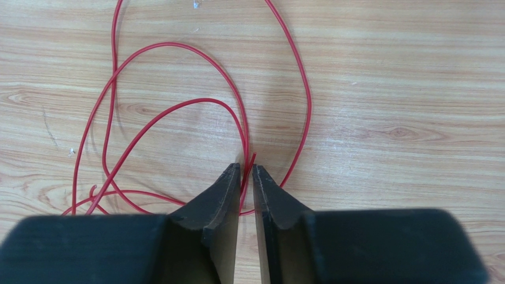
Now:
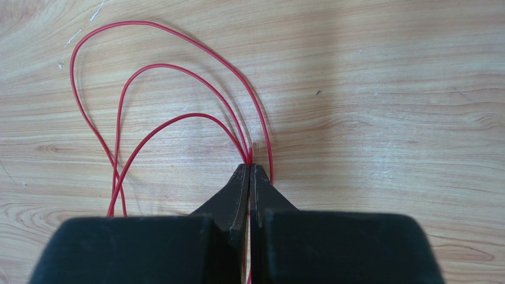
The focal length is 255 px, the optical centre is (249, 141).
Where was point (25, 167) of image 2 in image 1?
[82, 128]
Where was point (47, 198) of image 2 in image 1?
[101, 173]
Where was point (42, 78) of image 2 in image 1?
[161, 16]
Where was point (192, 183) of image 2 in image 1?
[329, 172]
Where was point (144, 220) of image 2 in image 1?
on the gripper
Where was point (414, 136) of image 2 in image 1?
out of view
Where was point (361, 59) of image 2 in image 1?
out of view
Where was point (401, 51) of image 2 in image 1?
out of view
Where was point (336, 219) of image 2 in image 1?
on the gripper
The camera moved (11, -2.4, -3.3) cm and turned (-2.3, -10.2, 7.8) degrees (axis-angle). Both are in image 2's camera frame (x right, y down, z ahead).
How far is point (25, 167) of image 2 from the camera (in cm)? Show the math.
Match in image 1: (82, 128)
Lens distortion: small
Corrected for the turn = (82, 128) rotated by (2.3, 10.2, -7.8) degrees = (140, 137)
Disparity in x = 140 - 25 = 115 px
Pixels from centre = 140 - 249 = -109 px
Depth = (focal length * move right - pixels from centre * move ahead) / disparity = (255 * 11 - (-109) * (-3.3)) / 115 = (2805 - 359.7) / 115 = 2445.3 / 115 = 21.3 cm
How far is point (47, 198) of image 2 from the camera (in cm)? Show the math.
Match in image 1: (101, 173)
Lens distortion: small
Corrected for the turn = (101, 173) rotated by (2.3, 10.2, -7.8) degrees = (161, 176)
Disparity in x = 161 - 47 = 114 px
Pixels from centre = 161 - 249 = -88 px
Depth = (focal length * move right - pixels from centre * move ahead) / disparity = (255 * 11 - (-88) * (-3.3)) / 114 = (2805 - 290.4) / 114 = 2514.6 / 114 = 22.1 cm
